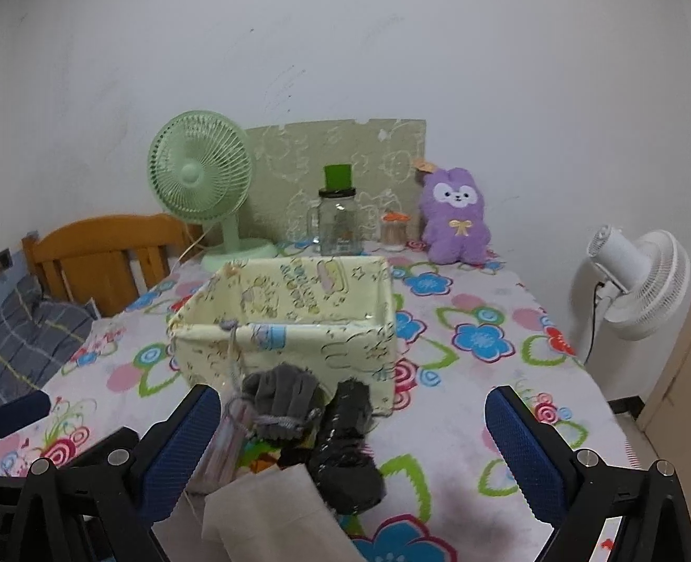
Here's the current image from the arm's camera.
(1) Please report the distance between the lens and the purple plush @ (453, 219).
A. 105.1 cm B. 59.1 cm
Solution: B. 59.1 cm
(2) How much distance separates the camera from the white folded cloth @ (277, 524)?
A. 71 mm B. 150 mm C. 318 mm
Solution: B. 150 mm
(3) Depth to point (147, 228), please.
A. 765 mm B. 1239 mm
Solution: A. 765 mm
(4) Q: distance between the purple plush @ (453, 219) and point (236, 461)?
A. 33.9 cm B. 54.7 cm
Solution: B. 54.7 cm
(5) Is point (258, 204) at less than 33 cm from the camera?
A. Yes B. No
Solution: B. No
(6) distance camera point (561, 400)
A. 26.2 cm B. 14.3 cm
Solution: A. 26.2 cm
